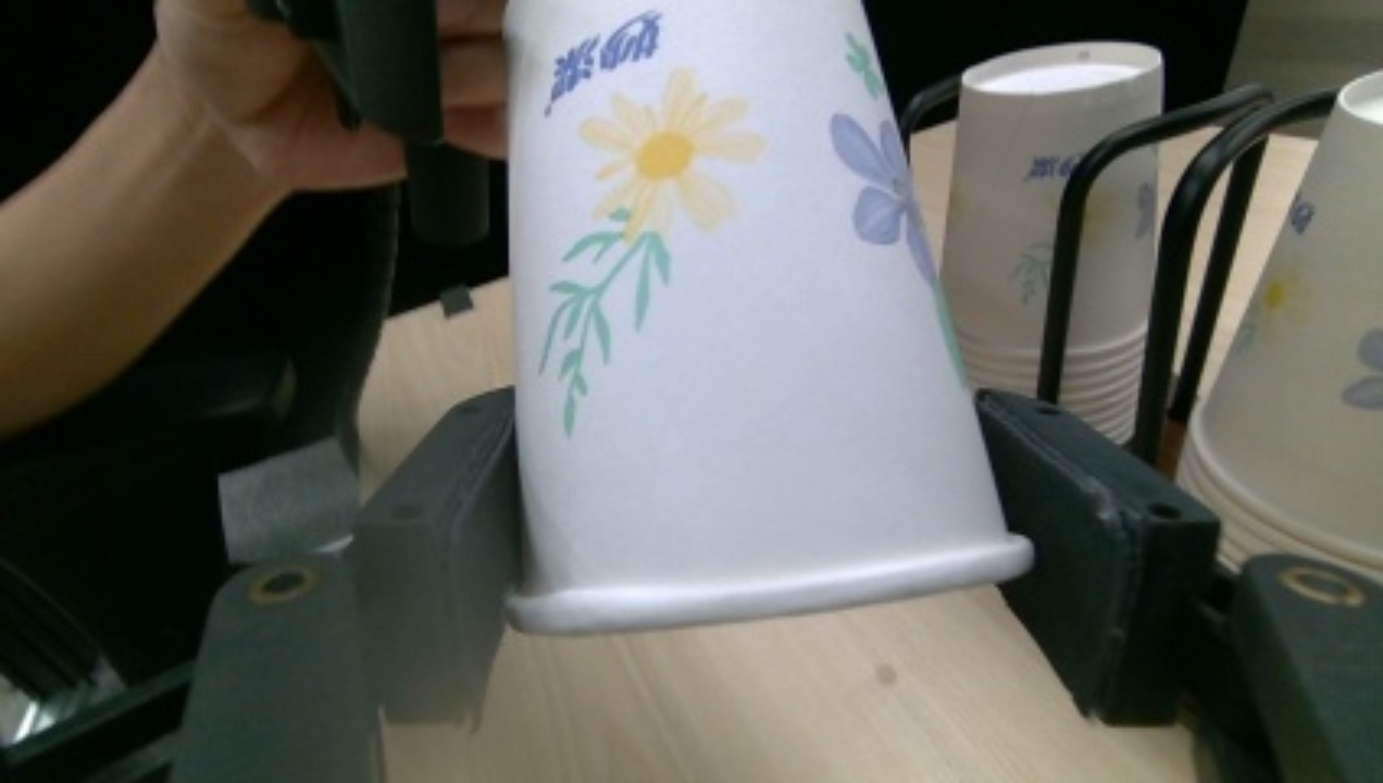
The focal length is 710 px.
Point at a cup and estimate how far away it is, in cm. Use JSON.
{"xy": [755, 464], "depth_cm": 6.5}
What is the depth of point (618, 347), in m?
0.069
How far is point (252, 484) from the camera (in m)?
1.475
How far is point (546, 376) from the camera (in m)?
0.074
